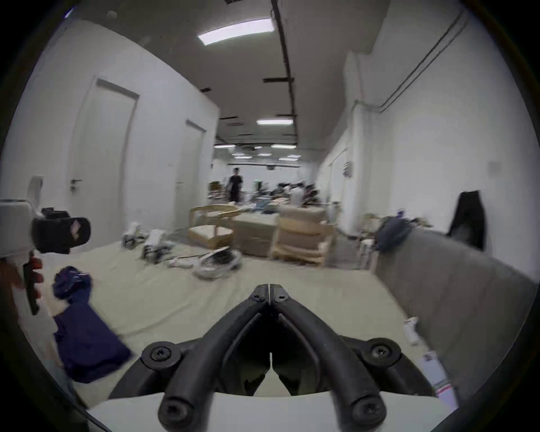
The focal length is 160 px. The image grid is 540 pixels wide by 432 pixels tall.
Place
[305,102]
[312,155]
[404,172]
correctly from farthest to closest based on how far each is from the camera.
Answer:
1. [312,155]
2. [305,102]
3. [404,172]

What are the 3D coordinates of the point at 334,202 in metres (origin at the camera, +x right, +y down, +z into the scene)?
(2.031, -0.447, 4.745)

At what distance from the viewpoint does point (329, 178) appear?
21.000 feet

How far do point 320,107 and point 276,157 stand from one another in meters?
3.268

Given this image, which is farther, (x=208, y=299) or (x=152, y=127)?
(x=152, y=127)

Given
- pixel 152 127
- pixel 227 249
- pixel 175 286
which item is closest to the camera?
pixel 175 286

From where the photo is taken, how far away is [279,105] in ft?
21.895

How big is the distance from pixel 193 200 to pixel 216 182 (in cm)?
371.4

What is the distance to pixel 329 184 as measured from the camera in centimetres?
625.9

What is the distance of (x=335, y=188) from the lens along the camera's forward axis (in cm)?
516.4

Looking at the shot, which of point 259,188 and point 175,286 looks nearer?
point 175,286

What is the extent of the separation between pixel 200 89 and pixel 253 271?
768.5 cm

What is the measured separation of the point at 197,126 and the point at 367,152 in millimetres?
3855

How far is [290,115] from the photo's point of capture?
7512 millimetres

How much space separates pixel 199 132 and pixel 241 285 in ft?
11.925

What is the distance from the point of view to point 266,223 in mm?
2089

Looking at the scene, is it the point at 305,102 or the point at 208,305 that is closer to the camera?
the point at 208,305

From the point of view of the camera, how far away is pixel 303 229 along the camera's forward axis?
125.7 cm

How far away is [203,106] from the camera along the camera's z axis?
9.498 feet

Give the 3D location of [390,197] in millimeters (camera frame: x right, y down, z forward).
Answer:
(2462, -395, 2658)

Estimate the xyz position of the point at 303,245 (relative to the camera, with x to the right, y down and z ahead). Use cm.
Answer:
(29.2, 25.4, 138.2)

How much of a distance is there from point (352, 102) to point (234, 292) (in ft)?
16.091

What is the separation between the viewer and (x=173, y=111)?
6.957 feet
